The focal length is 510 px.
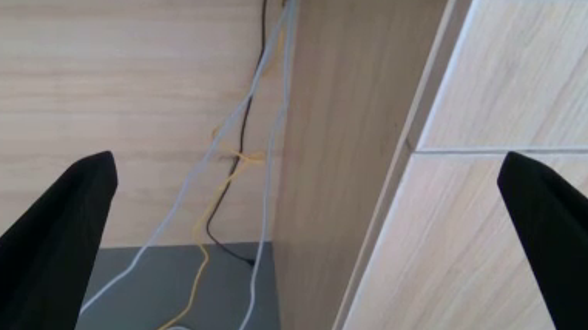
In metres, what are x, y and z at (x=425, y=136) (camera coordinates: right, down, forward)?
(0.091, -0.018, 0.359)

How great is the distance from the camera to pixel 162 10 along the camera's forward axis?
80.1cm

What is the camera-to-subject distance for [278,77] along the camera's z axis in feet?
2.909

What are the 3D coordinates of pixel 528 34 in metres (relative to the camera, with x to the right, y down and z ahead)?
(0.129, -0.071, 0.291)

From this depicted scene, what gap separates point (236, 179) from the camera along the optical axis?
1.080 m

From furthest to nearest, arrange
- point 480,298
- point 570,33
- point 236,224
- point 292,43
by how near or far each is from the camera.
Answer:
point 236,224 → point 292,43 → point 480,298 → point 570,33

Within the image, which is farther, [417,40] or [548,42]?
[417,40]

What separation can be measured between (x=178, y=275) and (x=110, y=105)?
44.8 cm

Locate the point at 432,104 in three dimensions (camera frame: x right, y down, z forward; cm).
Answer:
(9.1, -3.8, 34.2)

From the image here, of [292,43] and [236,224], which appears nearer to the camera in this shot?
[292,43]

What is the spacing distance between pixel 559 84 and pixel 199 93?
2.265 ft

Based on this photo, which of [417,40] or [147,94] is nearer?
[417,40]

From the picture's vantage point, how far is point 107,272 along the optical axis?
1167mm

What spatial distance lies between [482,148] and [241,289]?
885 mm

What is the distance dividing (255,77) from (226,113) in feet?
0.342

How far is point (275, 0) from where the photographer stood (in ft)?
2.602

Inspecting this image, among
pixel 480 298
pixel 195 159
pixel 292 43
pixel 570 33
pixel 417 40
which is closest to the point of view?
pixel 570 33

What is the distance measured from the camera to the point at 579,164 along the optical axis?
352mm

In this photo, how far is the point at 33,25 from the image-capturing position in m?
0.797

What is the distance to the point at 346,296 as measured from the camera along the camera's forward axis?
55.5cm

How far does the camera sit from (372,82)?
466 millimetres

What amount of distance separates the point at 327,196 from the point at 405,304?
166mm

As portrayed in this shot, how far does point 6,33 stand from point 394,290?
0.708m
